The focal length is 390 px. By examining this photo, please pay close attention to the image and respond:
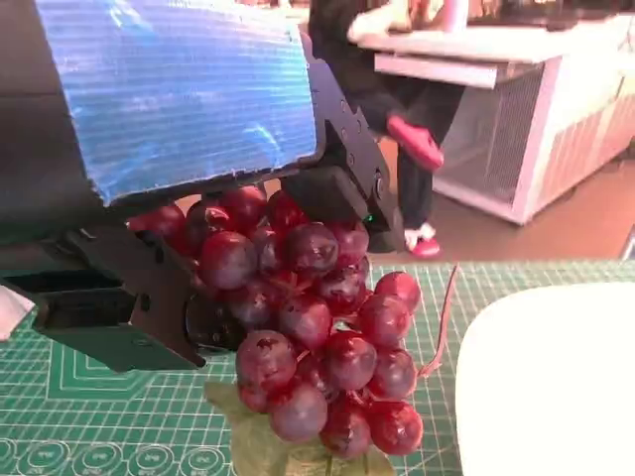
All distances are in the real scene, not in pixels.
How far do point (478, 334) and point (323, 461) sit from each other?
0.134 m

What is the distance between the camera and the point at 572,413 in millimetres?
222

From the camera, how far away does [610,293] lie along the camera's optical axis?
22.8 centimetres

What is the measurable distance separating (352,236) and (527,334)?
0.170m

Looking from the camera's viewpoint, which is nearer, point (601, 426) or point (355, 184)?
point (355, 184)

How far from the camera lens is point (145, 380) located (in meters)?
0.265

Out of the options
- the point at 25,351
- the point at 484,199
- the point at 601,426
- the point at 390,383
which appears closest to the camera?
the point at 390,383

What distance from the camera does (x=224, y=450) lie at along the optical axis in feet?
0.719

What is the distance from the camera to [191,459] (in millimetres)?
216

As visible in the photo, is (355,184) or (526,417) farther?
(526,417)

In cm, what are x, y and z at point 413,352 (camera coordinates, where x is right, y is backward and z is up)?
(6.8, -27.2, -7.9)

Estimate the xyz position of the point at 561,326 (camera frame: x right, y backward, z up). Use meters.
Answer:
(0.149, -0.234, -0.052)

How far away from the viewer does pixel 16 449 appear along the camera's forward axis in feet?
0.752

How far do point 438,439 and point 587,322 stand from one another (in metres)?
0.116

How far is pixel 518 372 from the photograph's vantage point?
22.8 centimetres

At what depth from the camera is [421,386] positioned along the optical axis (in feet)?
0.819

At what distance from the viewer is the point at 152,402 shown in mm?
250

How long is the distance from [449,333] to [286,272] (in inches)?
8.55

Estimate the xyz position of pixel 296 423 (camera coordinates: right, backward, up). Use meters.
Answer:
(-0.005, -0.093, -0.044)

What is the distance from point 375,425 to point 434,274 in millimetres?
246

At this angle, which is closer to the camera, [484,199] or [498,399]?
[498,399]

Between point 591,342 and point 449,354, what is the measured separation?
0.277 feet

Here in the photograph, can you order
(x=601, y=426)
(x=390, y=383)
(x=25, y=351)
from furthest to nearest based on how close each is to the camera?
(x=25, y=351)
(x=601, y=426)
(x=390, y=383)
